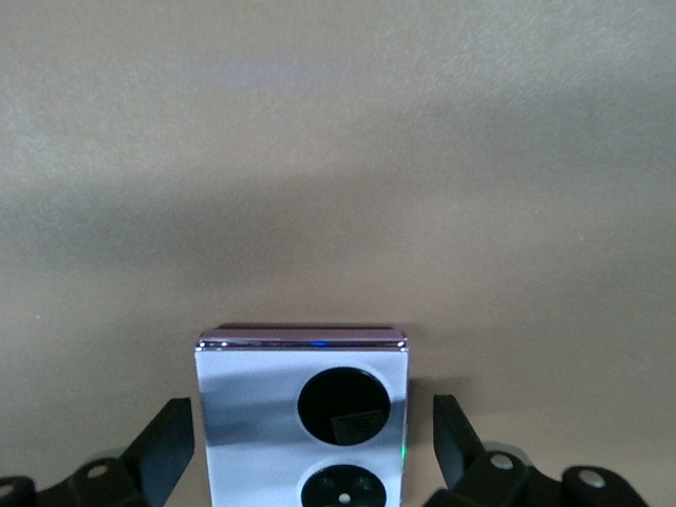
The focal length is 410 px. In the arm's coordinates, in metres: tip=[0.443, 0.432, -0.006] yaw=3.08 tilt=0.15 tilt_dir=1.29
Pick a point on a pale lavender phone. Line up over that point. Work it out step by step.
Pale lavender phone: at (300, 421)
Going straight down, the gripper lands at: (313, 403)
Error right in the picture ≈ -0.003 m
Error up in the picture ≈ 0.010 m, after correcting for the viewing angle (in raw pixels, the point is below the landing spot)
Picture right, in the arm's axes = (cos(yaw), sin(yaw)) = (cos(3.08), sin(3.08)) = (-0.998, 0.062)
Picture up, in the arm's axes = (-sin(yaw), cos(yaw)) = (-0.062, -0.998)
Move = error right * picture right + error up * picture up = -0.003 * (-0.998, 0.062) + 0.010 * (-0.062, -0.998) = (0.002, -0.010) m
New position = tip + move = (0.443, 0.432) + (0.002, -0.010) = (0.445, 0.422) m
Distance to move = sqrt(0.002^2 + (-0.010)^2) = 0.010 m
Lined up to begin with (within 0.02 m)? 0.010 < 0.02, so yes
